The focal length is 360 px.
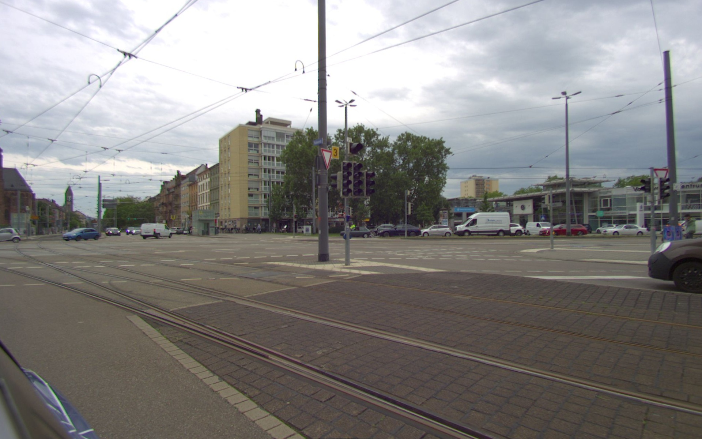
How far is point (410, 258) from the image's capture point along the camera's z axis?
14931mm

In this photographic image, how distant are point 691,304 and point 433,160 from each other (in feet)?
220

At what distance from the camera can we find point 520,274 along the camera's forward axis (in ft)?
32.5

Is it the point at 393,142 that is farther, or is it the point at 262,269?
the point at 393,142

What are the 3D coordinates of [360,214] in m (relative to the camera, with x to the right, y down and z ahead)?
(2.33, -0.60, 55.57)

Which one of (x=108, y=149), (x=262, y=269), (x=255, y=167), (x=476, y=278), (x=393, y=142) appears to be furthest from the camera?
(x=255, y=167)

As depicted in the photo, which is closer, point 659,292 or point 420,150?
point 659,292

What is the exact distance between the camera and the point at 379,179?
206 ft

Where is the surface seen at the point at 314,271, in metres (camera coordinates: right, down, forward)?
(-0.93, 1.55, 10.84)

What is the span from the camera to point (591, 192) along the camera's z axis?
63.6 metres

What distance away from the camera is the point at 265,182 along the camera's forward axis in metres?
79.6

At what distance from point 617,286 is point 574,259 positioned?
9.12m

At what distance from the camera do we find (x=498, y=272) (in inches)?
397

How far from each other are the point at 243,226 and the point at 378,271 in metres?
64.5

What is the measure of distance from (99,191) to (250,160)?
1198 inches

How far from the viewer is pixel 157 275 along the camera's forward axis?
10470 millimetres

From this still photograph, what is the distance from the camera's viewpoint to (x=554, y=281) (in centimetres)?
810

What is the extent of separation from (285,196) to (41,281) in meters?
64.8

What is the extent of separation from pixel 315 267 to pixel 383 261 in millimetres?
2884

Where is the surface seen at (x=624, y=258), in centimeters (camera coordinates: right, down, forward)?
(1153, 162, 1508)

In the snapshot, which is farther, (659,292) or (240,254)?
(240,254)

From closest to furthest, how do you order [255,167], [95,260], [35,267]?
[35,267] < [95,260] < [255,167]

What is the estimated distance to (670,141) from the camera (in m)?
16.2
